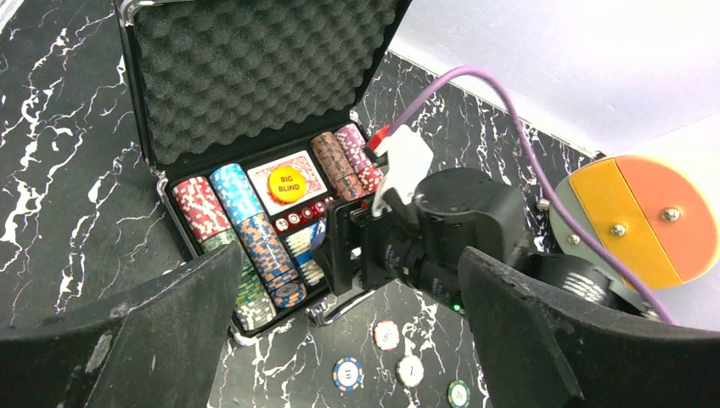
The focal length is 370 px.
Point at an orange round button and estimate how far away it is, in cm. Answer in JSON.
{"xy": [286, 180], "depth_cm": 47.0}
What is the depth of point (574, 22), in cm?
62.6
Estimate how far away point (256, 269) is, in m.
0.42
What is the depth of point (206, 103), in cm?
36.5
